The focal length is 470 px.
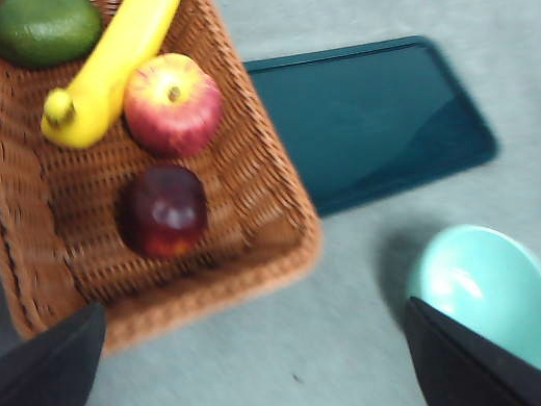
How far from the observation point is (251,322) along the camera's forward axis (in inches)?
13.80

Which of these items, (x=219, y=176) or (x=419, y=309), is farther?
(x=219, y=176)

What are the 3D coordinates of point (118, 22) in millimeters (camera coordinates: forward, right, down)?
(351, -114, -135)

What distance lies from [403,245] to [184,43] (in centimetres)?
25.7

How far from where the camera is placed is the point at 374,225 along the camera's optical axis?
0.419 metres

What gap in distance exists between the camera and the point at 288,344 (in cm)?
35.3

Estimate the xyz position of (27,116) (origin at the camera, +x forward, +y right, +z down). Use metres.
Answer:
(0.349, -0.181, -0.065)

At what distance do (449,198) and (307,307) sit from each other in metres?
0.189

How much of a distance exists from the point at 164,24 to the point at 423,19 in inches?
13.24

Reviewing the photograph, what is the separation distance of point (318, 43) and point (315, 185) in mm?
170

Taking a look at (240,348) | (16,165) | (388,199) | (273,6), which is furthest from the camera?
(273,6)

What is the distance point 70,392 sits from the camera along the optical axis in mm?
103

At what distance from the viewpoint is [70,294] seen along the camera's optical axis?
304 mm

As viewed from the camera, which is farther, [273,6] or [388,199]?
[273,6]

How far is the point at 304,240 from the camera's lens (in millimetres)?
320

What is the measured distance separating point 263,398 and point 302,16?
1.234 feet

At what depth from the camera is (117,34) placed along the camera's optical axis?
34.6cm

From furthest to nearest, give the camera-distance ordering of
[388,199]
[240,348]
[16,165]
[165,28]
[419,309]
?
[388,199] → [165,28] → [240,348] → [16,165] → [419,309]

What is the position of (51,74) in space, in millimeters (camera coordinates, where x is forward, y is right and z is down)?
(369, -173, -101)

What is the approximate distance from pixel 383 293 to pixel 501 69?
33.8cm

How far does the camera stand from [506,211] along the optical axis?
18.65 inches

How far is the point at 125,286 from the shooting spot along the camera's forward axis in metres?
0.323

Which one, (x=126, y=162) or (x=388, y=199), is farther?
(x=388, y=199)
